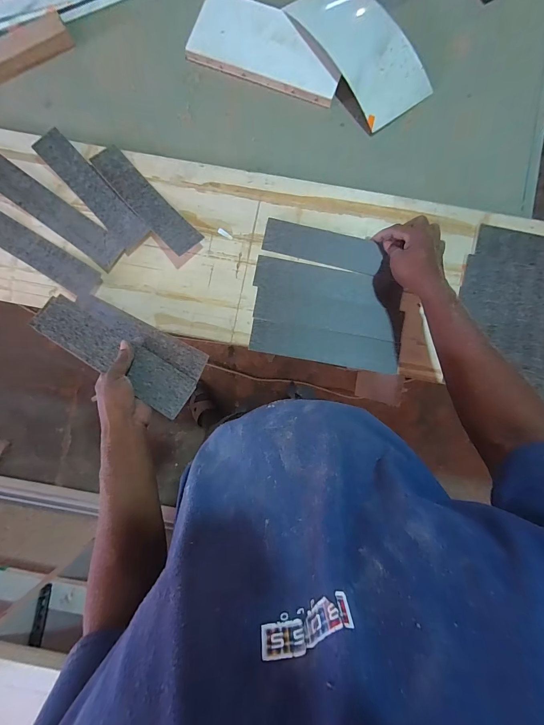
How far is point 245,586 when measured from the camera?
19.8 cm

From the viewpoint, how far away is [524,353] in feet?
1.751

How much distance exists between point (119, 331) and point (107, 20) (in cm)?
63.0

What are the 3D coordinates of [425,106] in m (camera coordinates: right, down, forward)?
(0.285, -0.476, 0.582)

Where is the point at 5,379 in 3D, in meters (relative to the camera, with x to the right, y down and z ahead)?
(-1.256, 0.078, 1.474)

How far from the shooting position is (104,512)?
379 mm

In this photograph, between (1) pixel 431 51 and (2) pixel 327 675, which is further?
(1) pixel 431 51

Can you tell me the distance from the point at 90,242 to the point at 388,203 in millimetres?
538

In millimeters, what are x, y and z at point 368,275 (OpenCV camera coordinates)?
(168, -151, 545)

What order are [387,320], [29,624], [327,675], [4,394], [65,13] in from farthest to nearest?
1. [4,394]
2. [29,624]
3. [65,13]
4. [387,320]
5. [327,675]

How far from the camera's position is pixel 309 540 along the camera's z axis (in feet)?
0.716

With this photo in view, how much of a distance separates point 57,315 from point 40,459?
125.0 cm

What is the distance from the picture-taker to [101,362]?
0.470 meters

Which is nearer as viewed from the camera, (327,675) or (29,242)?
(327,675)

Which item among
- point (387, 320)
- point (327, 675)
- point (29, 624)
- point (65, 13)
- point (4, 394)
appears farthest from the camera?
point (4, 394)

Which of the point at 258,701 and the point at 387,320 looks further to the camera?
the point at 387,320

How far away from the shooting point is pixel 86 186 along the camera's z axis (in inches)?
22.53

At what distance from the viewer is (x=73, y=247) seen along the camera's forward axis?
570 millimetres

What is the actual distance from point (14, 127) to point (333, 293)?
0.670 m

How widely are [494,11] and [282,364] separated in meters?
1.099

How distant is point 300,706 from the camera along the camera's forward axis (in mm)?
142

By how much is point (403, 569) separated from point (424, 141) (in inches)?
27.81

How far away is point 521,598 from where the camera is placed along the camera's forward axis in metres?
0.159
